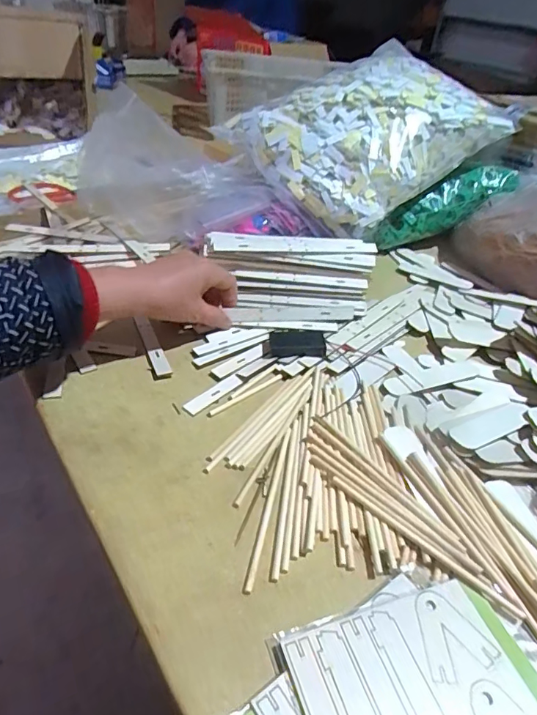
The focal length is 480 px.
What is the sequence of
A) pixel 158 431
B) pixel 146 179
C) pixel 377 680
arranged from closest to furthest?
pixel 377 680 < pixel 158 431 < pixel 146 179

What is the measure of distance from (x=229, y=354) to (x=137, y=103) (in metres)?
0.28

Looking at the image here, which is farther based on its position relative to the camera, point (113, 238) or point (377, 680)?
point (113, 238)

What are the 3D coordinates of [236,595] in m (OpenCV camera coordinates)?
(-0.021, 0.155, 0.312)

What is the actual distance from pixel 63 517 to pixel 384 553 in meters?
0.93

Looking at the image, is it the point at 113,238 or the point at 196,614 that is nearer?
the point at 196,614

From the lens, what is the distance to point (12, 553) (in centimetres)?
101.6

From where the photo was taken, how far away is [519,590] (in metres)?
0.32

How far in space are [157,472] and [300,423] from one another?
130 mm

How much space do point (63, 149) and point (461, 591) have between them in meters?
0.96

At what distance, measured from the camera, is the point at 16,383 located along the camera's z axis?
50.34 inches

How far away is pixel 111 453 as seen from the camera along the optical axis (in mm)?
388

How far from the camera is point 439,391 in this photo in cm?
48.0

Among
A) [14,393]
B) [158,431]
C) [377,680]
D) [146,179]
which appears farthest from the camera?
[14,393]

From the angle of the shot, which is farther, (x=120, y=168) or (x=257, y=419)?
(x=120, y=168)

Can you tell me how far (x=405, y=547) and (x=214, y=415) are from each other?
0.19m

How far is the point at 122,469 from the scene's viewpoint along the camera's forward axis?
37.8 centimetres

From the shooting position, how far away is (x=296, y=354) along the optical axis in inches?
19.43

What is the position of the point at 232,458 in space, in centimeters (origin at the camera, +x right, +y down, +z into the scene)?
(-3.0, 8.3, 39.4)

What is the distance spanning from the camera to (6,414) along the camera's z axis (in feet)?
4.22

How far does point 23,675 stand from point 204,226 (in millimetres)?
891

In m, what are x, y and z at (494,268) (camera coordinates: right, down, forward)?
(0.304, -0.120, 0.647)

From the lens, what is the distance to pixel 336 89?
643mm
